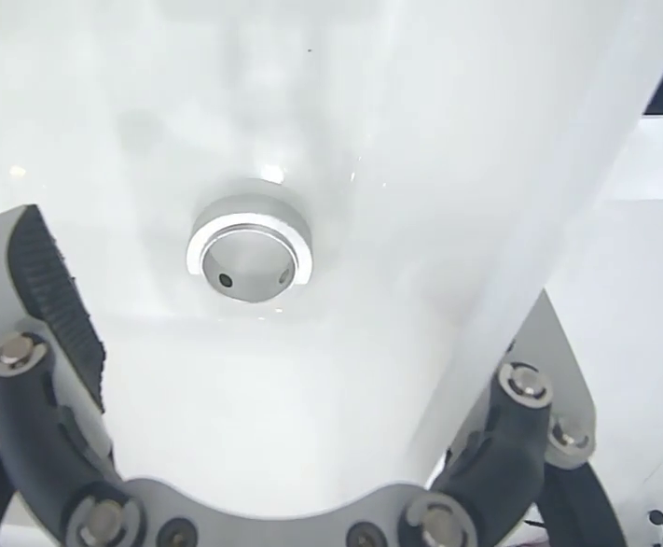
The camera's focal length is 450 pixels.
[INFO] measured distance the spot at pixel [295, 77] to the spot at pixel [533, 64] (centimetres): 8
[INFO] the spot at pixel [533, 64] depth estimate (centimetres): 14
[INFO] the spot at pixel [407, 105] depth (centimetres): 15
